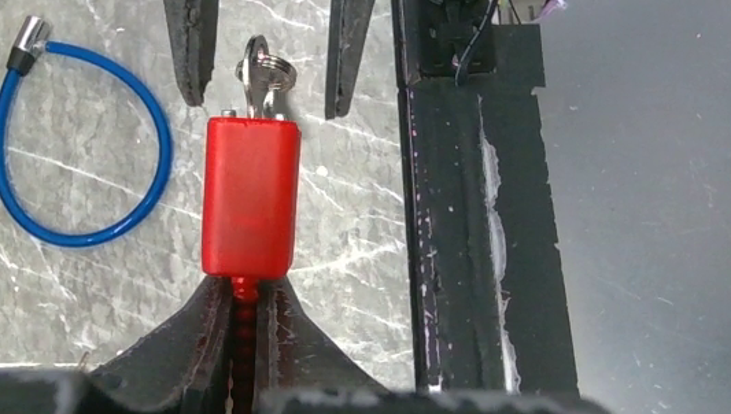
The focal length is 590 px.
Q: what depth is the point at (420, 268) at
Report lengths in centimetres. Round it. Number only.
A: 52
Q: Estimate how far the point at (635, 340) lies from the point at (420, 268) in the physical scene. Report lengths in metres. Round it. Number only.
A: 0.18
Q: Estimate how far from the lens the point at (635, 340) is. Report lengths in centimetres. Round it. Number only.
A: 51
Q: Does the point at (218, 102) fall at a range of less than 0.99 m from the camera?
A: yes
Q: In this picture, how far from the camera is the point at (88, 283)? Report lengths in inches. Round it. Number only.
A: 20
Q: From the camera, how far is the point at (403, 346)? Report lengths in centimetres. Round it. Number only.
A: 51
